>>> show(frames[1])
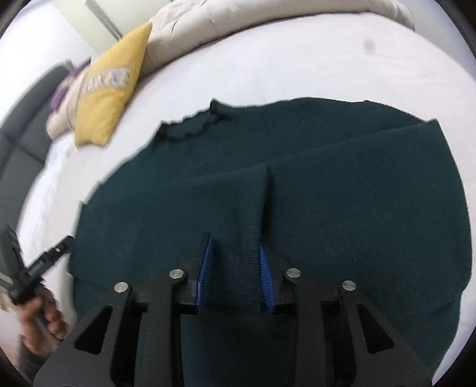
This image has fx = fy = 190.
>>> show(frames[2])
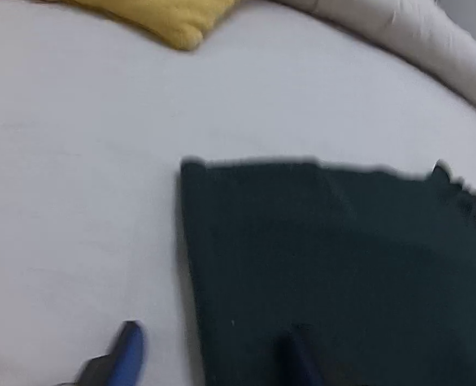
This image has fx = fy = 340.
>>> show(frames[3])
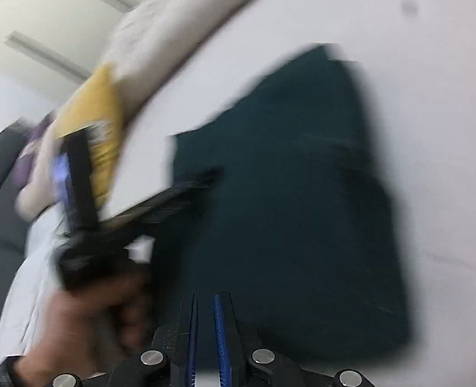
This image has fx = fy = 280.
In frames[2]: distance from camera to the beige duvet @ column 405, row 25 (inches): 20.0
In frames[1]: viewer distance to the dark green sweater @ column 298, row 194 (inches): 5.0
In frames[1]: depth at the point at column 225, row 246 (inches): 5.1
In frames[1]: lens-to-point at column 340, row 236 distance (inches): 4.1
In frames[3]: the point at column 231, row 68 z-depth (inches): 16.5
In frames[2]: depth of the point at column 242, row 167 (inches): 7.0
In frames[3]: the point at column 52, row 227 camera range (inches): 41.5
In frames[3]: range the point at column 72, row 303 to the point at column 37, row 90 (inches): 106.8
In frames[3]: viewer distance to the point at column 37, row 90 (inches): 79.4
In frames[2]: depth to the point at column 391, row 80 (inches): 17.1
